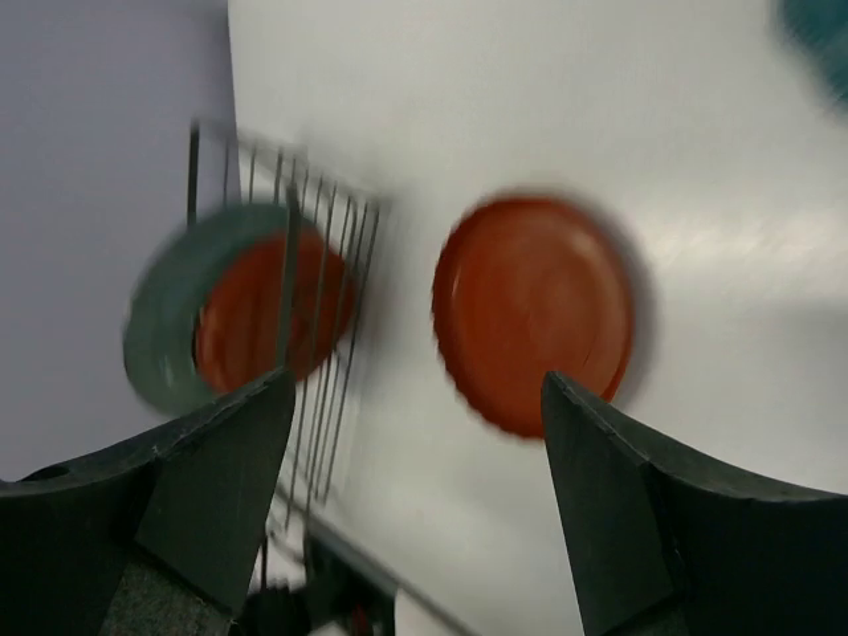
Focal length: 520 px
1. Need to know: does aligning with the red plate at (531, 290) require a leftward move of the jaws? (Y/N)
N
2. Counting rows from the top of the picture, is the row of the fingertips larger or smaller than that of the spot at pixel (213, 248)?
larger
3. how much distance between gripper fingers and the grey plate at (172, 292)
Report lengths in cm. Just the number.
30.9
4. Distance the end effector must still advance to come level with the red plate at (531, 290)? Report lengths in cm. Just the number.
16.6
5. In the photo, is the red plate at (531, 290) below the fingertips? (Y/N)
N
